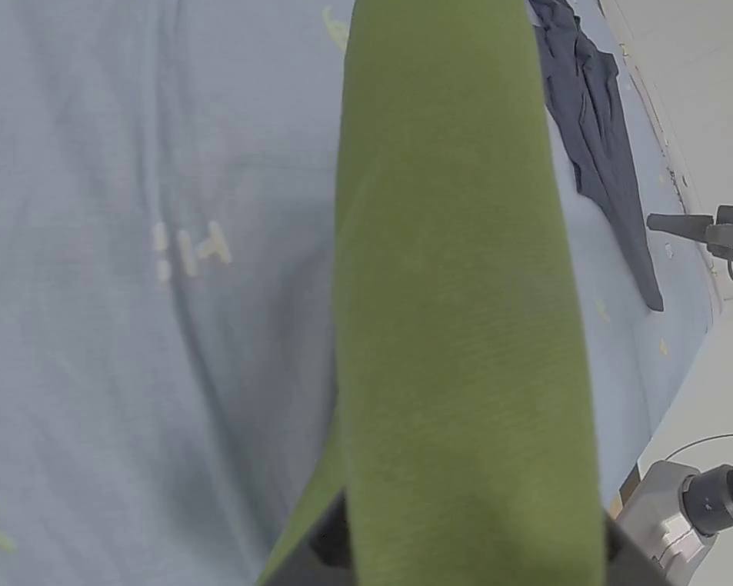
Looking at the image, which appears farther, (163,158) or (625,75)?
(625,75)

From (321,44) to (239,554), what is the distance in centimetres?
37.2

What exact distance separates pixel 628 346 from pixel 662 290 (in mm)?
208

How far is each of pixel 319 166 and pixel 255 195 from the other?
0.055 meters

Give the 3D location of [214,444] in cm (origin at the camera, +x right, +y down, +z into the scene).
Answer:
(-8.8, 8.8, 22.7)

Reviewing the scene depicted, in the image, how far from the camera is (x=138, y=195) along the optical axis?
22.2 cm

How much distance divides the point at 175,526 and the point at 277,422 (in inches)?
3.34

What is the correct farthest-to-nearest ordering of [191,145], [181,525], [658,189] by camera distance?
[658,189]
[191,145]
[181,525]

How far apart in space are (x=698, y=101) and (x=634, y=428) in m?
0.812

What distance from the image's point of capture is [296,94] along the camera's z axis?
285 millimetres

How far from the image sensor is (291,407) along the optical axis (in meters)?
0.254

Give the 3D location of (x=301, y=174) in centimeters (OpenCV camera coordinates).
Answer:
(-4.8, -8.3, 28.0)

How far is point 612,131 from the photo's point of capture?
1.939 feet

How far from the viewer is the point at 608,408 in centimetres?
43.6

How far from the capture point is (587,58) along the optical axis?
0.563m

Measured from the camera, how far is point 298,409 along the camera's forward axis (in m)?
0.257

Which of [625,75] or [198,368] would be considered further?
[625,75]

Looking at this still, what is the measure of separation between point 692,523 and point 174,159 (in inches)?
25.81

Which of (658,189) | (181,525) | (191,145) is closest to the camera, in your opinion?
(181,525)

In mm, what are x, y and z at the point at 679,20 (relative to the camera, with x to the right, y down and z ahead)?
(759, -664, 633)

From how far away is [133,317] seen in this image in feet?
0.706

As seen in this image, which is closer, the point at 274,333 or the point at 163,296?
the point at 163,296

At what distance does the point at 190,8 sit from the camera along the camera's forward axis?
24.4cm
